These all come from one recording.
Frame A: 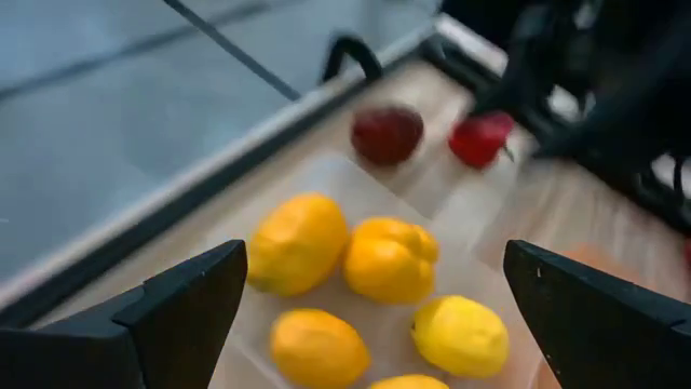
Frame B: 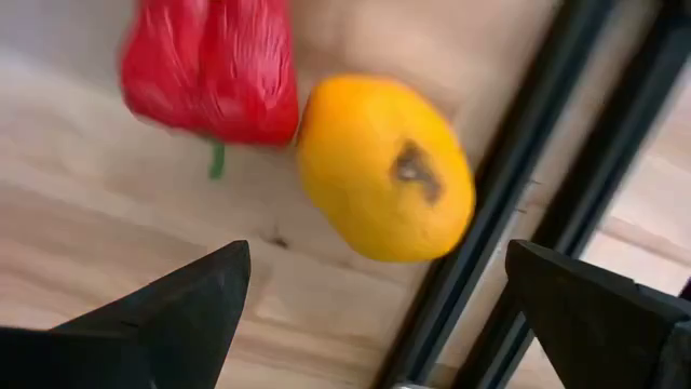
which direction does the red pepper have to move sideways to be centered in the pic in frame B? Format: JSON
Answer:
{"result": "right"}
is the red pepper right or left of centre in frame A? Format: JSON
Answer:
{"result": "right"}
